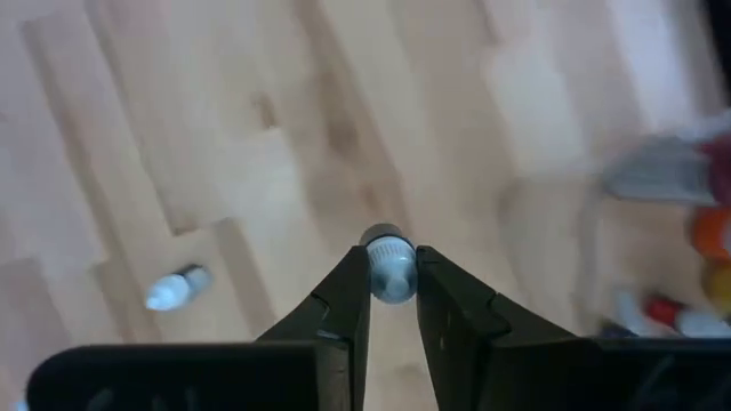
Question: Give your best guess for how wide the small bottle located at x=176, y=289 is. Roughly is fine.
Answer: The width across the small bottle located at x=176, y=289 works out to 2 cm.

